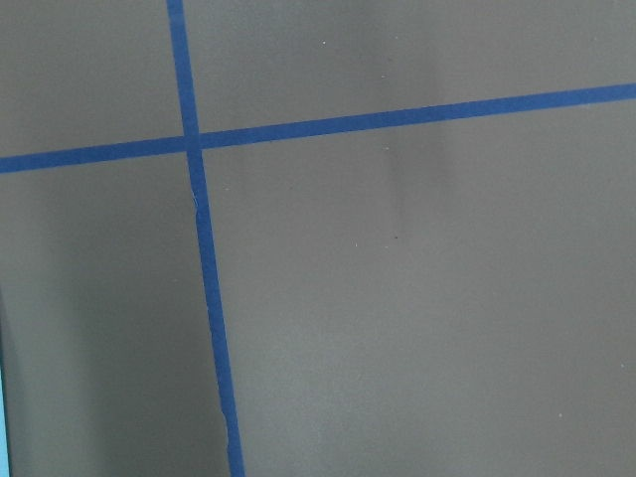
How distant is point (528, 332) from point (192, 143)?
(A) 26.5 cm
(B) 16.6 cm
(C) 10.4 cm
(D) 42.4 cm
(A) 26.5 cm
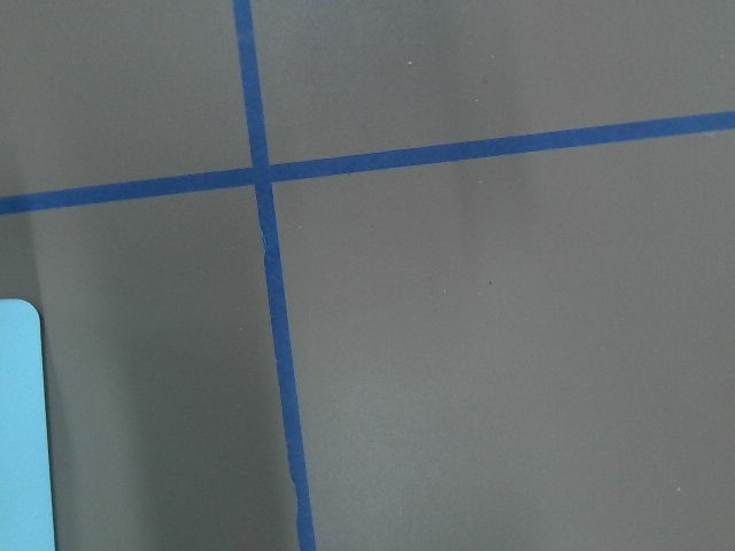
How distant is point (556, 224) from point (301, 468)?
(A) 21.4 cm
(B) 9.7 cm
(A) 21.4 cm
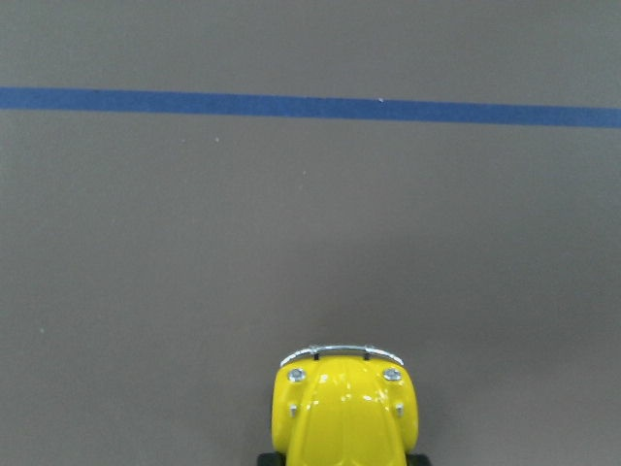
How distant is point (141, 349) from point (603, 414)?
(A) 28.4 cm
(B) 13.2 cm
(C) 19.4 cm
(C) 19.4 cm
